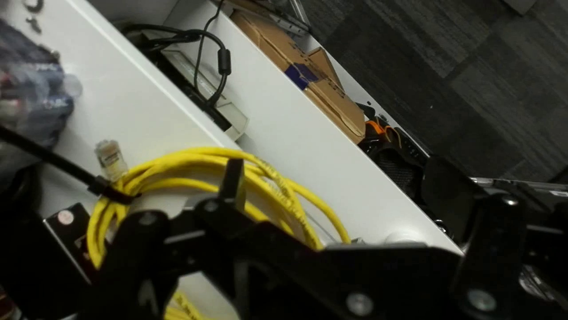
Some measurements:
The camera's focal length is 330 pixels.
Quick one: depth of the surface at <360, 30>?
approx. 1.86 m
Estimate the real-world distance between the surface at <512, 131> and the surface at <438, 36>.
approx. 0.68 m
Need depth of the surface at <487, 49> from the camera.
approx. 1.75 m
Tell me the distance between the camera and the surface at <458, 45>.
approx. 1.76 m
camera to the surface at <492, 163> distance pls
approx. 1.89 m
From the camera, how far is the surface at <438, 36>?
approx. 1.77 m
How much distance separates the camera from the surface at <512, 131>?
approx. 1.83 m
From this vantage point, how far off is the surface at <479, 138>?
approx. 1.87 m
